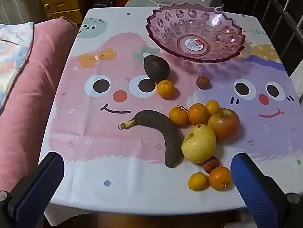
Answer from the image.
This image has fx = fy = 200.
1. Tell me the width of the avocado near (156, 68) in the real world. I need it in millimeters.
57
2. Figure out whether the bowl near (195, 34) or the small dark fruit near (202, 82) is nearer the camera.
small dark fruit
